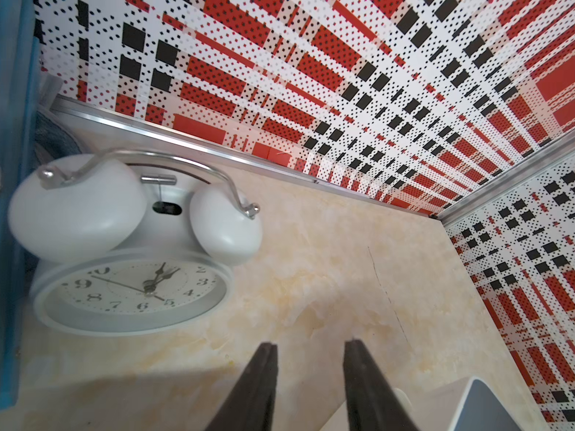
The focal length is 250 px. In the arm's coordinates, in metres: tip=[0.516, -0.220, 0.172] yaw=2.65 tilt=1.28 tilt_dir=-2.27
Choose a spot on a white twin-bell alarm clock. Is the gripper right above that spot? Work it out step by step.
White twin-bell alarm clock: at (137, 235)
Where the gripper would land: (194, 407)
Offset right in the picture: about -0.075 m
Offset up in the picture: about 0.049 m
Picture right, in the arm's axes = (cos(yaw), sin(yaw)) = (cos(2.65), sin(2.65)) = (-0.882, 0.472)
Picture up, in the arm's axes = (-sin(yaw), cos(yaw)) = (-0.472, -0.882)
Move = offset right * picture right + offset up * picture up = -0.075 * (-0.882, 0.472) + 0.049 * (-0.472, -0.882) = (0.043, -0.079) m
Target = tip + move = (0.516, -0.220) + (0.043, -0.079) = (0.559, -0.299) m
Distance to move = sqrt(0.043^2 + (-0.079)^2) = 0.090 m
Lined up (within 0.02 m)? 0.090 >= 0.02, so no
